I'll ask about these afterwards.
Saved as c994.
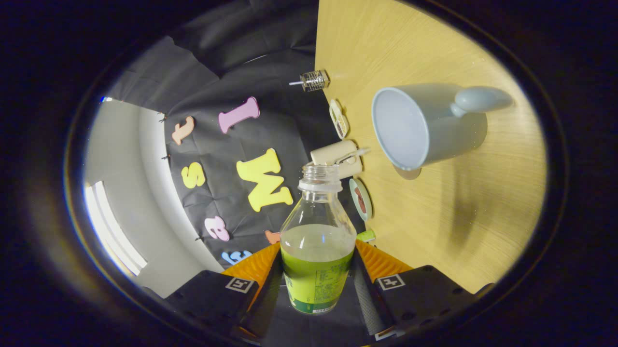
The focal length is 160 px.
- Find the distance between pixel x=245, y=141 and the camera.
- Approximately 75.6 cm.
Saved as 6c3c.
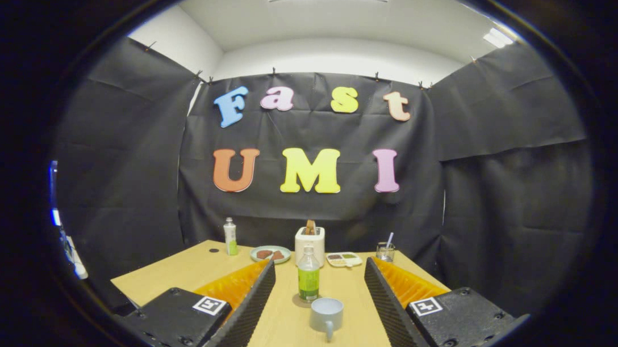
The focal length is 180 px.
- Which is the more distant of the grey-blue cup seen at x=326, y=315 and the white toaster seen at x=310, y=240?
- I think the white toaster.
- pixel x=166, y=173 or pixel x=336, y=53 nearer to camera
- Closer: pixel x=166, y=173
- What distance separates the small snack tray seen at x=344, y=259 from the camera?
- Around 65.4 cm.
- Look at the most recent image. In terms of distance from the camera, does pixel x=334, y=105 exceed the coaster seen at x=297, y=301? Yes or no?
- Yes.
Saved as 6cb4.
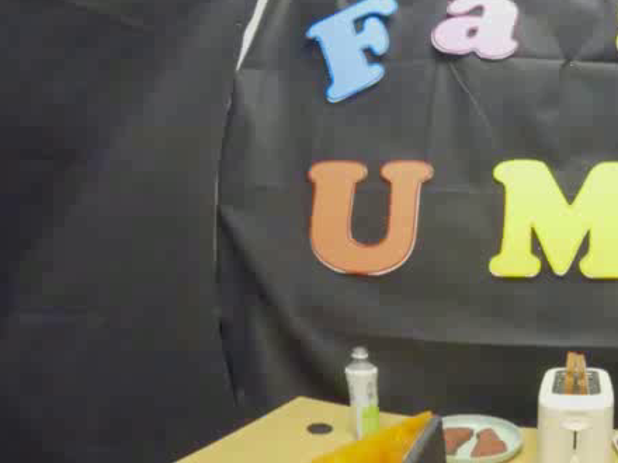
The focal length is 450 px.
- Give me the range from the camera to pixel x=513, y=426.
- Pixel x=513, y=426 sits about 70.2 cm away.
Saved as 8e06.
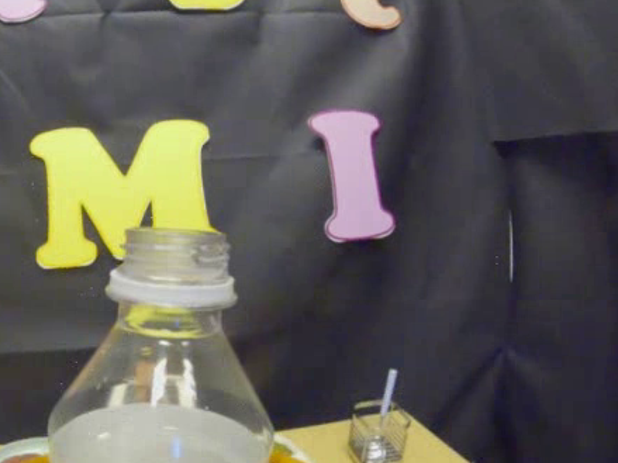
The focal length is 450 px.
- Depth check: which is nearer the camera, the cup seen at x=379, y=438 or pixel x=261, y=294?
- The cup seen at x=379, y=438 is closer.
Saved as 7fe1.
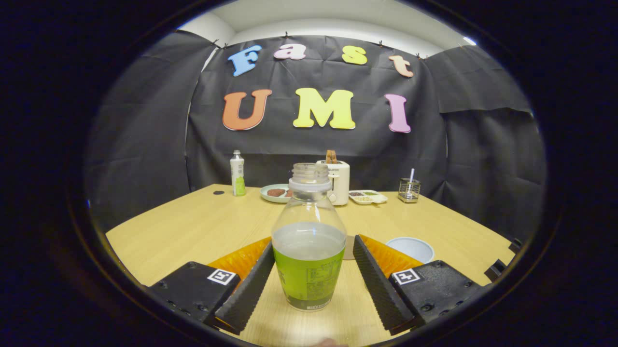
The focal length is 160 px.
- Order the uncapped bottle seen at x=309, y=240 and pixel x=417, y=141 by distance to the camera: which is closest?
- The uncapped bottle seen at x=309, y=240, by the look of it.
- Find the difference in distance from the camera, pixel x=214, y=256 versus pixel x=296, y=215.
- I'd say 8.7 cm.
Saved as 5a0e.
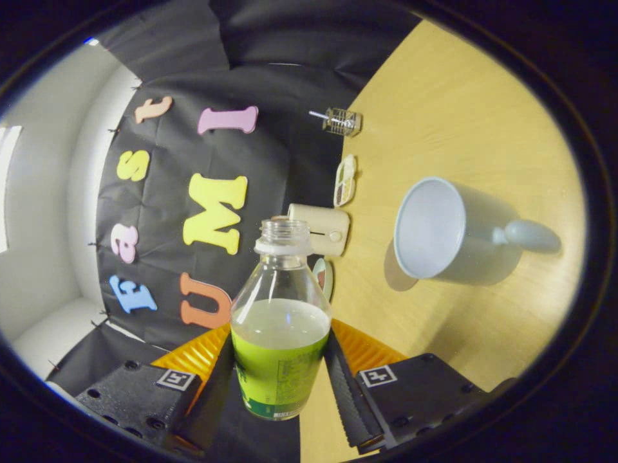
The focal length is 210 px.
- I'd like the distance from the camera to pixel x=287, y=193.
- I'd estimate 71.4 cm.
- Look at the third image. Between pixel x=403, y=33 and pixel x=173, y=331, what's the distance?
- The distance is about 105.2 cm.
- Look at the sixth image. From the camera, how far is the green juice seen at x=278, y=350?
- Approximately 8.9 cm.
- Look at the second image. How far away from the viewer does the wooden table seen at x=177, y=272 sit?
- Its depth is about 38.6 cm.
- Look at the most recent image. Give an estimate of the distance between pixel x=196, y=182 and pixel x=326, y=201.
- About 49.0 cm, straight-line.
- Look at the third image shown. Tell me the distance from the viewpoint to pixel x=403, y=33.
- Close to 110.4 cm.
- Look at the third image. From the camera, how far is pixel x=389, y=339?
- Estimated at 99.3 cm.
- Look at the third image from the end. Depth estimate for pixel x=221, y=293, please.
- Roughly 10.5 cm.
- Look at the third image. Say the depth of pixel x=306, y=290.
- It's roughly 110.6 cm from the lens.
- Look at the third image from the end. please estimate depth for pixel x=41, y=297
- Looks like 67.5 cm.
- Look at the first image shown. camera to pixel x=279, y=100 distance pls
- Estimated at 70.6 cm.
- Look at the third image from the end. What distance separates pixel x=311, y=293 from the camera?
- I'd estimate 84.9 cm.
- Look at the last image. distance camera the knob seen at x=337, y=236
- It's 46.8 cm away.
